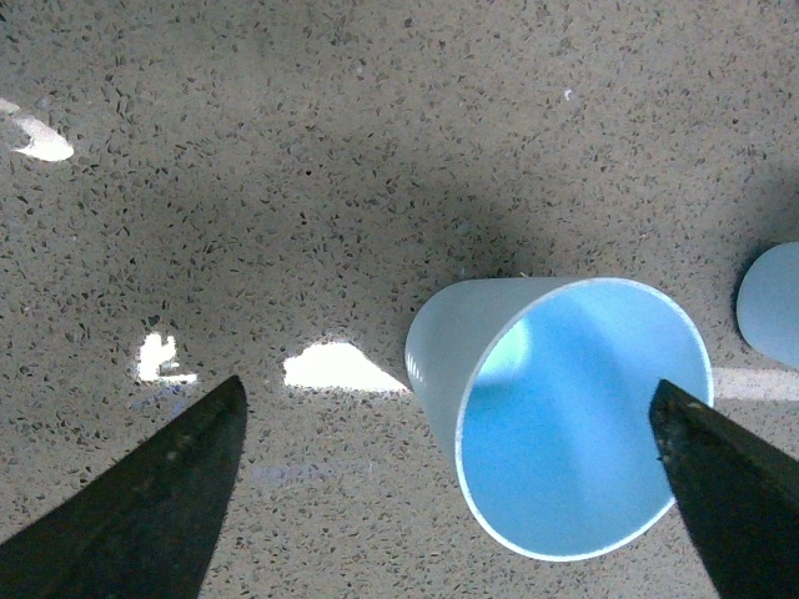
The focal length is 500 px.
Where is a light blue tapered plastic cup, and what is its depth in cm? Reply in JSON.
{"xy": [537, 373], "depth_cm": 19.6}
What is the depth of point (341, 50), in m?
0.177
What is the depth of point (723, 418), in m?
0.087
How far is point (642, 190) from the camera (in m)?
0.218
